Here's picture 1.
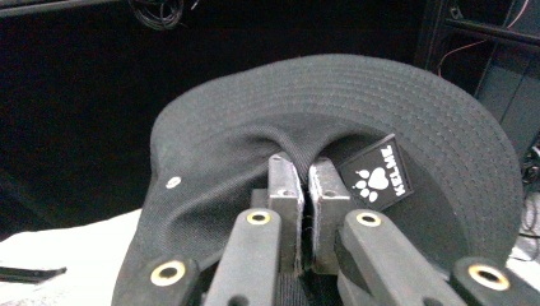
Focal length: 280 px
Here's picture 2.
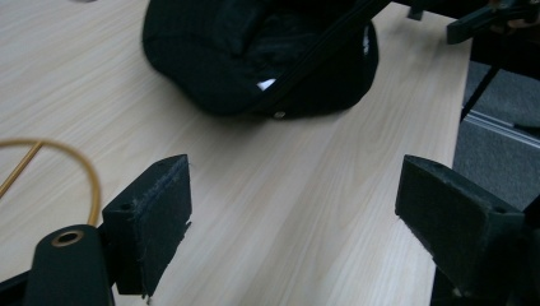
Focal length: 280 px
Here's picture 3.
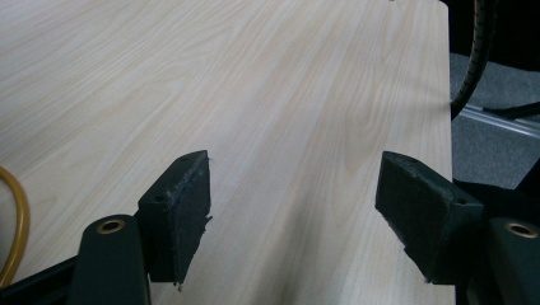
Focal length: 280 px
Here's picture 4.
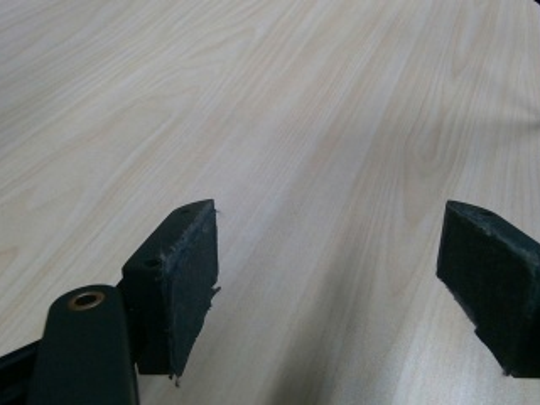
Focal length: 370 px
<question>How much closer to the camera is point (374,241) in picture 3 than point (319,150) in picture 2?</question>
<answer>3.3 in</answer>
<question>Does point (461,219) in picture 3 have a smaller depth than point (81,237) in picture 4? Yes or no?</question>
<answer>Yes</answer>
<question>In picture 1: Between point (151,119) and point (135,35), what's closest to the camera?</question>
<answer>Point (135,35)</answer>
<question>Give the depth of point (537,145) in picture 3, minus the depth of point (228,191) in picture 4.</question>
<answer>37.7 in</answer>
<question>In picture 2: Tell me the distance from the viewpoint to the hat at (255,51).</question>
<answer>12.5 in</answer>
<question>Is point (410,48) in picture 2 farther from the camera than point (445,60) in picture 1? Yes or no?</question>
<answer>No</answer>
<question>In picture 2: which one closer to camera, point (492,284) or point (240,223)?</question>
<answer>Point (492,284)</answer>
